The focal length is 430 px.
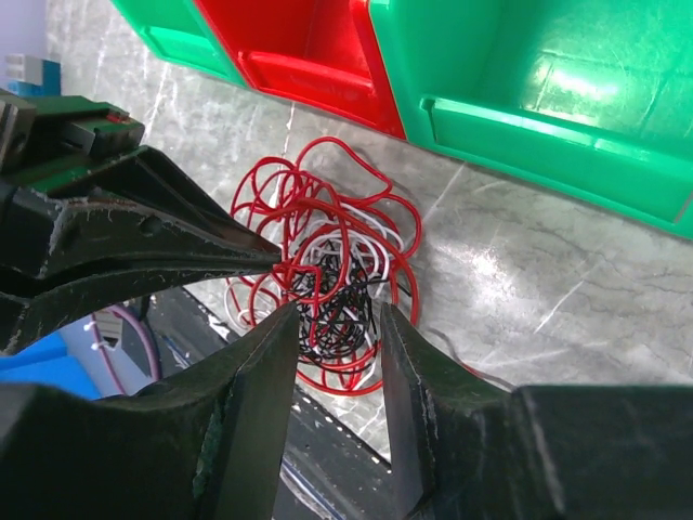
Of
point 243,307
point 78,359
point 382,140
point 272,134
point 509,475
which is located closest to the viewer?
point 509,475

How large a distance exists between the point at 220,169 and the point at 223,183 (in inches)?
0.47

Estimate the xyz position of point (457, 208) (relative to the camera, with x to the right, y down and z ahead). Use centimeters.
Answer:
(5.1, -2.5, 21.3)

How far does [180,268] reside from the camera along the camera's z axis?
0.564 ft

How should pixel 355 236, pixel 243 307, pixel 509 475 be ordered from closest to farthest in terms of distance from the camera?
1. pixel 509 475
2. pixel 355 236
3. pixel 243 307

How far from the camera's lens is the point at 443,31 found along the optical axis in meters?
0.16

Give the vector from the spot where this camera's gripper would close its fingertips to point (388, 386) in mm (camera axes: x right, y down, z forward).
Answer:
(15, 20, -21)

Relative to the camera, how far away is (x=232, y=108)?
321mm

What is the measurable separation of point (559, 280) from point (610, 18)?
10.5 centimetres

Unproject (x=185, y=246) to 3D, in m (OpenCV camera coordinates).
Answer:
(-0.067, -0.005, 0.168)

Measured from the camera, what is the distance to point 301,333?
24.0 cm

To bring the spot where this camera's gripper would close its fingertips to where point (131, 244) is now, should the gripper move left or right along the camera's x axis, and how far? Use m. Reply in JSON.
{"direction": "left", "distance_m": 0.072}

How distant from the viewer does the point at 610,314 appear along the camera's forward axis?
0.17 meters

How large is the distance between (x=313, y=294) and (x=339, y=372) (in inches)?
1.93

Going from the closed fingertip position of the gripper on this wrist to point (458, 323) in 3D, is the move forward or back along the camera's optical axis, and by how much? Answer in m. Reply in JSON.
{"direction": "forward", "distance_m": 0.070}

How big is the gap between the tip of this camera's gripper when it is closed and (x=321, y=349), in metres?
0.10

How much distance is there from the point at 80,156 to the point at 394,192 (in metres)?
0.15

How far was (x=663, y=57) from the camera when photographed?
0.15 metres

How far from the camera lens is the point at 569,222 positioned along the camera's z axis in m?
0.18

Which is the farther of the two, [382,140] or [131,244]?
[382,140]

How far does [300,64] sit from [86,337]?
0.52m

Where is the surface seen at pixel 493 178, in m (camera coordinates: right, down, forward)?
(0.065, -0.038, 0.200)

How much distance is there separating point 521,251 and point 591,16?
98 mm

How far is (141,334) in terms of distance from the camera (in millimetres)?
436

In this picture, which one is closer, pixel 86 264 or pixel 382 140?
pixel 86 264

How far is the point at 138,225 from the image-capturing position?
0.14 m

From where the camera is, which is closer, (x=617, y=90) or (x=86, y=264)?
(x=86, y=264)
